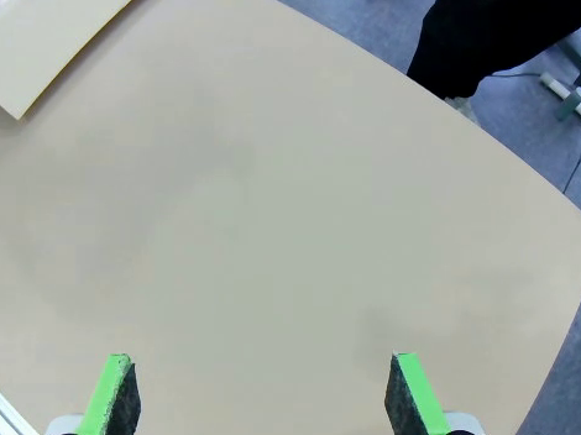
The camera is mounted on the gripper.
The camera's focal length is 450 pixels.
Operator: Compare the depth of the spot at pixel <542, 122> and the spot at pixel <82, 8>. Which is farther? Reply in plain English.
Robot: Farther: the spot at pixel <542, 122>
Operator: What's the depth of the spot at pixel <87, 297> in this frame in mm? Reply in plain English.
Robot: Looks like 430 mm.
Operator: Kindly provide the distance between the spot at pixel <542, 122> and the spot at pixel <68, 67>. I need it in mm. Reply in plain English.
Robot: Roughly 1741 mm in a straight line.
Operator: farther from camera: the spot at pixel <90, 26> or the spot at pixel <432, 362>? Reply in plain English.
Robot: The spot at pixel <90, 26> is deeper.
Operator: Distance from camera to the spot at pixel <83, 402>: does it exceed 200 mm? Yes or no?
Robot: Yes.
